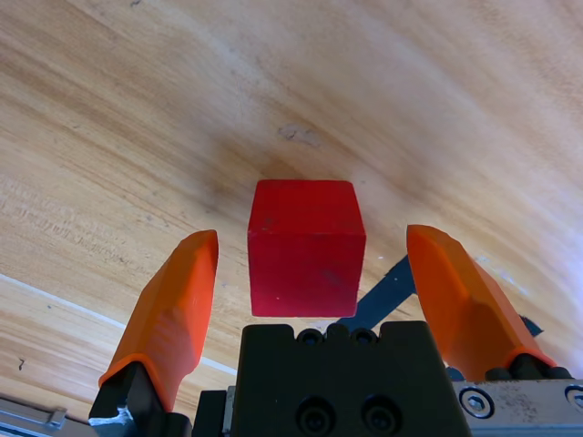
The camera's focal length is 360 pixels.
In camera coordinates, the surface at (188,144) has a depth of 14.4 cm.
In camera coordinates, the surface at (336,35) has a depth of 12.2 cm.
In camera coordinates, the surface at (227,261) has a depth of 17.6 cm.
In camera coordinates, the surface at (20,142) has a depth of 14.3 cm.
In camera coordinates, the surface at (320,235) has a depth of 10.7 cm.
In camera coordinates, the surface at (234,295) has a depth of 18.8 cm.
